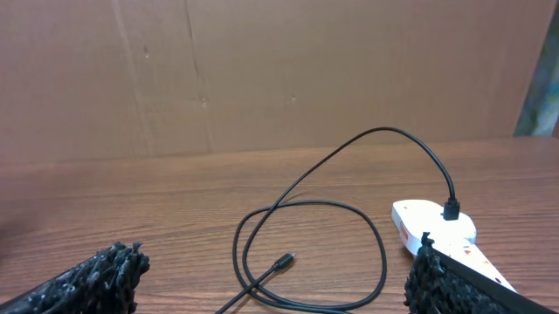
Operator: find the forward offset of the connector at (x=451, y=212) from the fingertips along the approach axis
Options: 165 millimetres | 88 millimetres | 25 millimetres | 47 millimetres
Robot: 165 millimetres
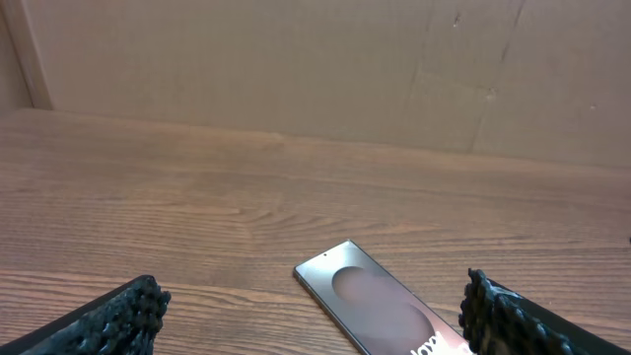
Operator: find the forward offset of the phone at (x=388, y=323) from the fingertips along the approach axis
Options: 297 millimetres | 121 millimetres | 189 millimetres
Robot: 121 millimetres
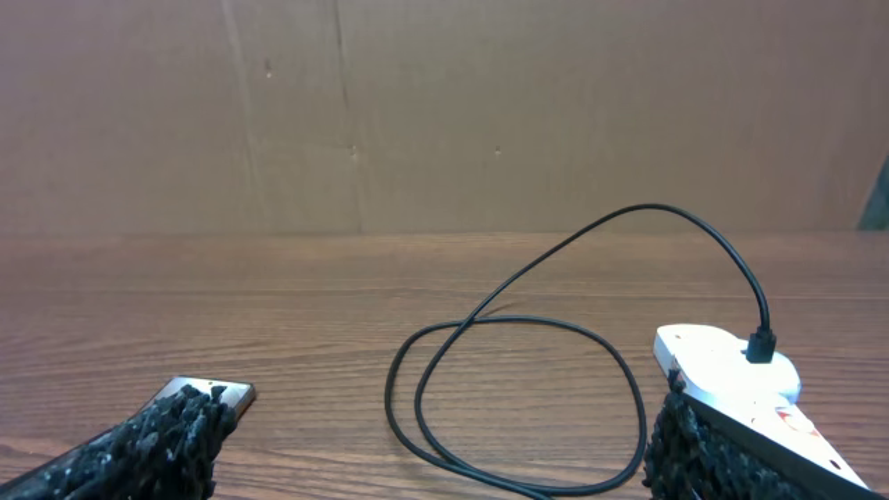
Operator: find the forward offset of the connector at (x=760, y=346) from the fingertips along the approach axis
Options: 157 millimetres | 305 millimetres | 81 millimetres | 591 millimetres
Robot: 157 millimetres
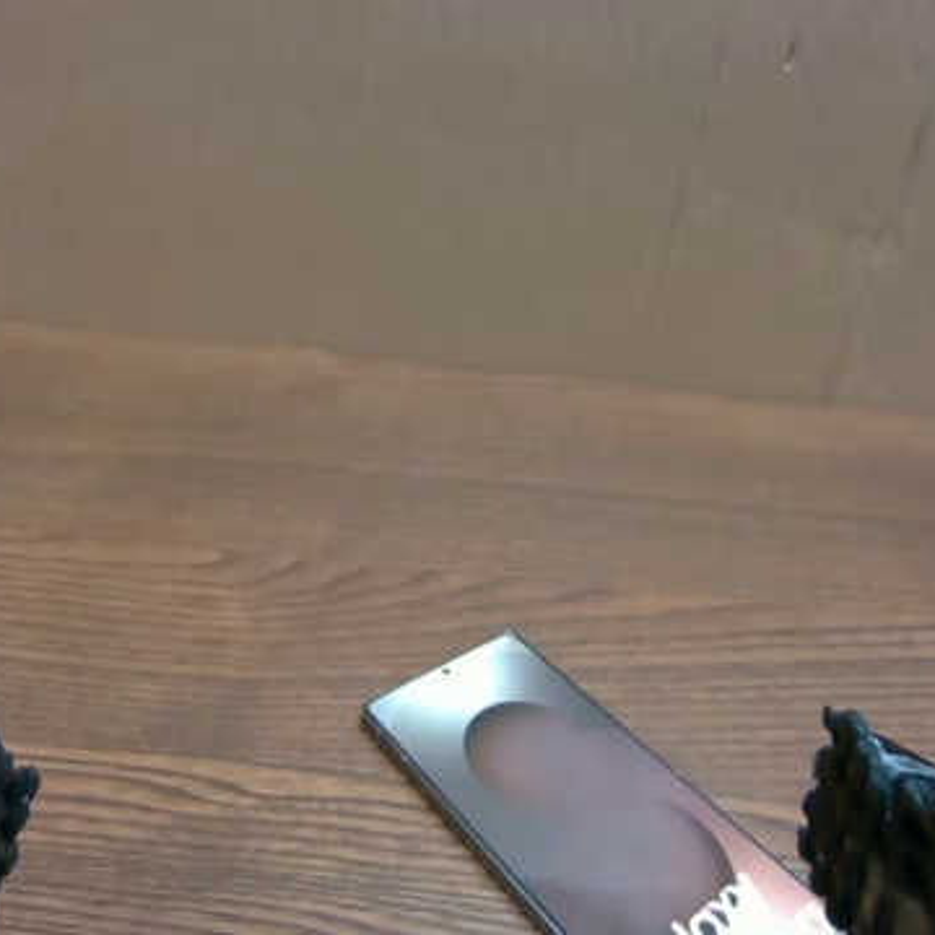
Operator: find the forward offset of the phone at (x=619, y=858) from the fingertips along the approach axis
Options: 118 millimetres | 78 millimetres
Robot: 118 millimetres
